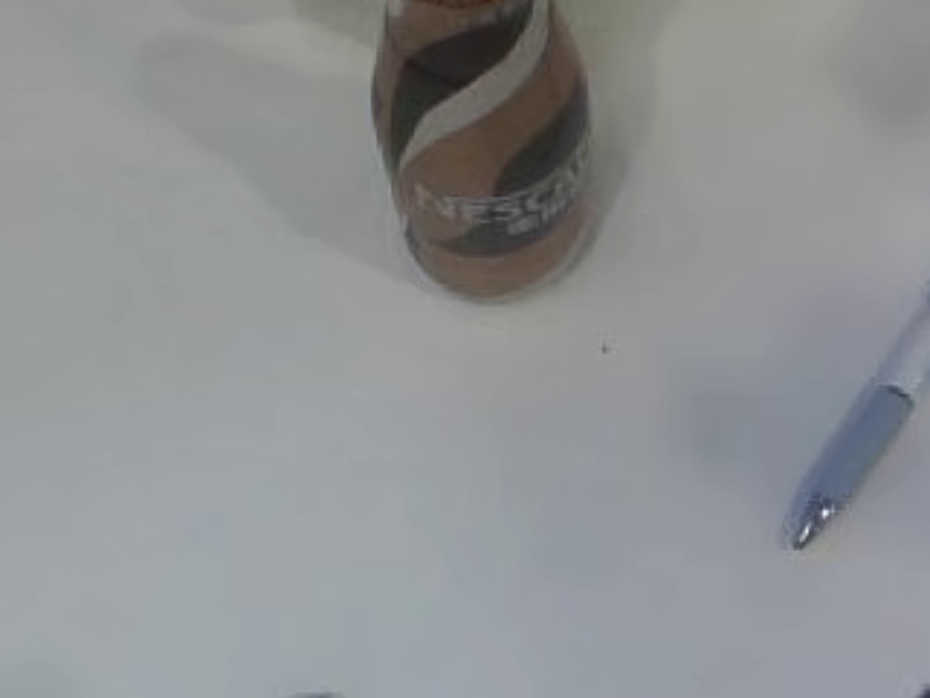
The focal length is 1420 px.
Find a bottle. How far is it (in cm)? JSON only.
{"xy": [476, 85], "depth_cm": 33.2}
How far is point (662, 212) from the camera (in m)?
0.440
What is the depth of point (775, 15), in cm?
46.6
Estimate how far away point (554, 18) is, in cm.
34.1
